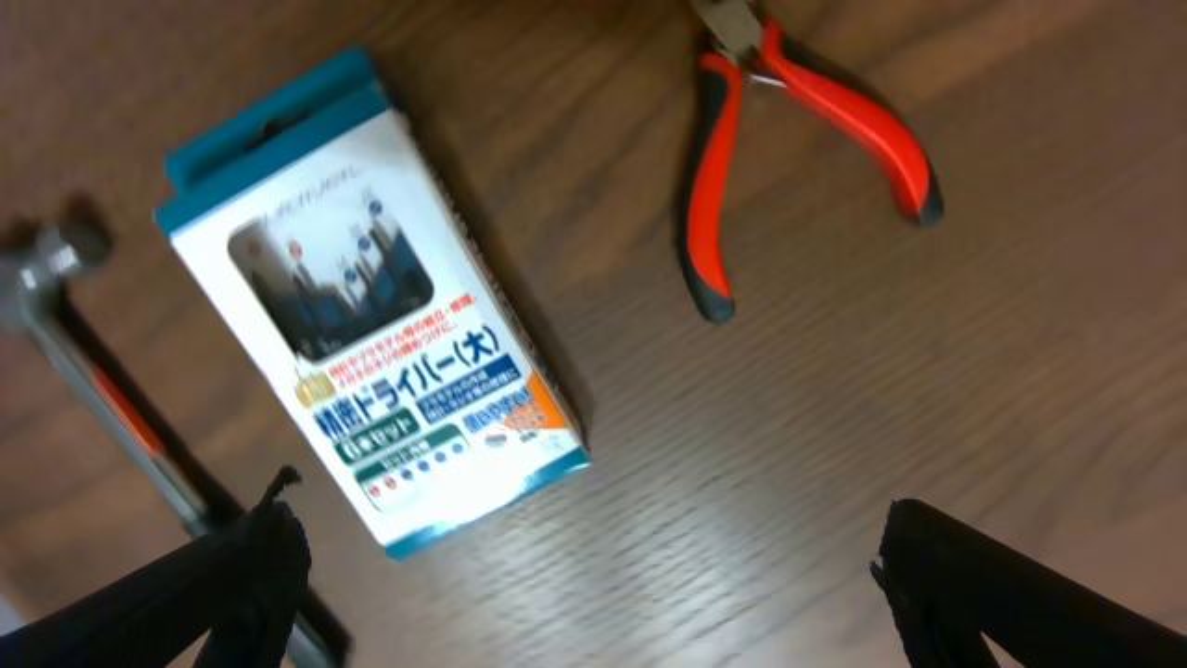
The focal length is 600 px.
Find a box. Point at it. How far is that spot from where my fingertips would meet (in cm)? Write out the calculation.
Where the fingertips would meet: pixel (586, 552), depth ≈ 9.5 cm
Box: pixel (316, 231), depth ≈ 18.4 cm
Forward = object depth − fingertip depth = 18.4 − 9.5 = 8.9 cm
Right of the fingertips ≈ -8.3 cm
Down from the fingertips ≈ -6.5 cm
Total distance = √(forward² + right² + down²) = √(8.9² + (-8.3)² + (-6.5)²) = 13.8 cm
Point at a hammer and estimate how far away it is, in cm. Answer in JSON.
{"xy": [67, 251], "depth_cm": 17.9}
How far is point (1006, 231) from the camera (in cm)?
20.1
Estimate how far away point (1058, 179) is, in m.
0.197
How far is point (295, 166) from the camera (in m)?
0.169
